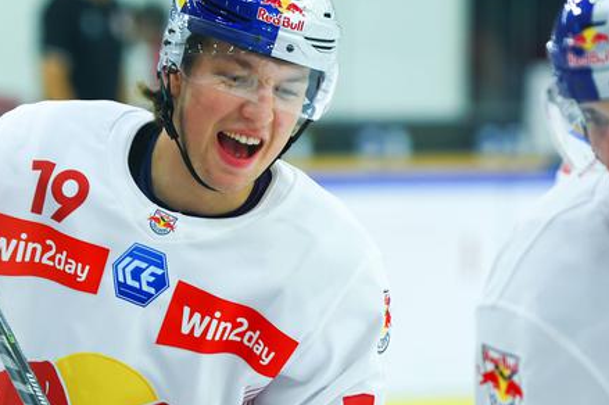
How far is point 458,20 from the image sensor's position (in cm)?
1769

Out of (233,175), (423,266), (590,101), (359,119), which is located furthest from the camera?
(359,119)

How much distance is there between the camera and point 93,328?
13.9 feet

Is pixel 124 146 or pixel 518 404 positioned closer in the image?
pixel 518 404

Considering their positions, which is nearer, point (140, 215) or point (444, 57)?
point (140, 215)

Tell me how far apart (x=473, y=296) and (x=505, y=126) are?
18.7 feet

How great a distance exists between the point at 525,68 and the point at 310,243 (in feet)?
43.2

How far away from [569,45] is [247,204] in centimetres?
94

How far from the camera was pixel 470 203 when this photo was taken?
11340 millimetres

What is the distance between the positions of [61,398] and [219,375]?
213 mm

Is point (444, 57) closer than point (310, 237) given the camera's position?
No

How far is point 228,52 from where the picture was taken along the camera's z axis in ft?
13.8

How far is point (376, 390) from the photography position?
4.35 metres

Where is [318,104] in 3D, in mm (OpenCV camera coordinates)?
(18, -124, 4322)

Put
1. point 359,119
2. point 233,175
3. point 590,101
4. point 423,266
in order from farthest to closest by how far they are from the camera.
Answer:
point 359,119 → point 423,266 → point 233,175 → point 590,101

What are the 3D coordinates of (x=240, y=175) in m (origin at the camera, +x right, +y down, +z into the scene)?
(-0.08, -0.03, 4.17)

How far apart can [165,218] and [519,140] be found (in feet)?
39.2

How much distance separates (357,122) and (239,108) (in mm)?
12919

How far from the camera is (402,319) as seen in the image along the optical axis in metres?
11.0

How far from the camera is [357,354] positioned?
169 inches

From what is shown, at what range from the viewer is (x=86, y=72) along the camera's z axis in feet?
40.2

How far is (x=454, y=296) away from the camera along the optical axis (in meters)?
11.1

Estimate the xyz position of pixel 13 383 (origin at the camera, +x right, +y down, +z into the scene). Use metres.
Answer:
(-0.35, 0.22, 4.11)
